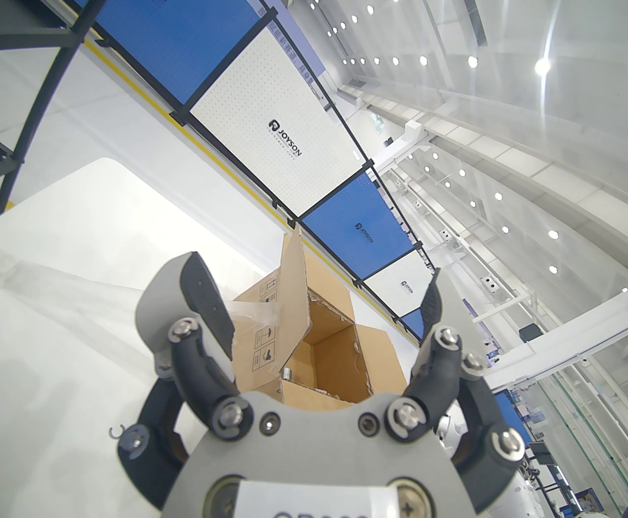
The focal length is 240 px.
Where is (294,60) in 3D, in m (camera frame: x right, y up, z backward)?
(-0.209, 1.640, -1.861)

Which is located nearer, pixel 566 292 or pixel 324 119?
pixel 324 119

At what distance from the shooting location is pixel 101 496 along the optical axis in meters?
0.227

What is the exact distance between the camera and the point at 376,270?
11.436 ft

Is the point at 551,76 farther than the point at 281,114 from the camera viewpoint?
Yes

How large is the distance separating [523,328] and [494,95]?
5.374m

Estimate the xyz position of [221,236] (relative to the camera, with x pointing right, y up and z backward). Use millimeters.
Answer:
(-698, 160, -1649)

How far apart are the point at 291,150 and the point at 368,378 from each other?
7.386 feet

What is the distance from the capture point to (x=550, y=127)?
434.8cm

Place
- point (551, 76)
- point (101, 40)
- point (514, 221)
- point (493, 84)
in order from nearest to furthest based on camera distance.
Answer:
point (101, 40) < point (551, 76) < point (493, 84) < point (514, 221)

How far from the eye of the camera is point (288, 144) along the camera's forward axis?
7.431ft

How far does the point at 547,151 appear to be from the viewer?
4650 mm

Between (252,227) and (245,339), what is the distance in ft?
5.758

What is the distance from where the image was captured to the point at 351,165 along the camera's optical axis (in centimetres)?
247.6

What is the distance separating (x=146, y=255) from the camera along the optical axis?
1.444ft

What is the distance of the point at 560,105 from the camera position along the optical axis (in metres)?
3.951

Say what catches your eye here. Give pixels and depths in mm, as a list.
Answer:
- box (315,343): 701 mm

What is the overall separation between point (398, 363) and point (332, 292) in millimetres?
268
